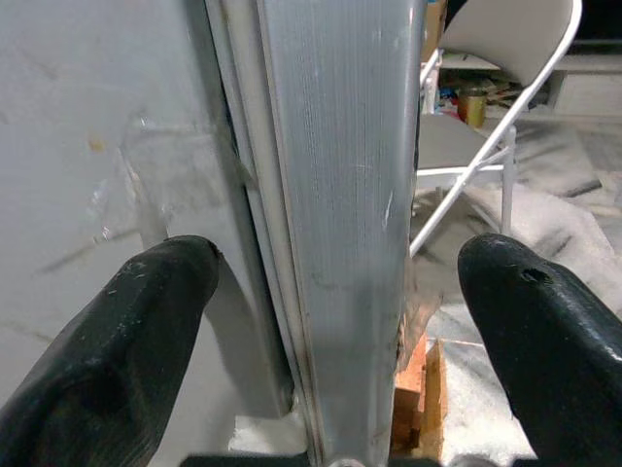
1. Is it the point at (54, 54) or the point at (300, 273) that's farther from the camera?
Looks like the point at (300, 273).
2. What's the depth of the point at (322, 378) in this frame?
About 5.0 inches.
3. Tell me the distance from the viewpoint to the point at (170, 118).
About 3.4 inches from the camera.
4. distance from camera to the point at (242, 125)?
About 3.3 inches.
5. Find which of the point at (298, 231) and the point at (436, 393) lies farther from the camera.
The point at (436, 393) is the more distant one.
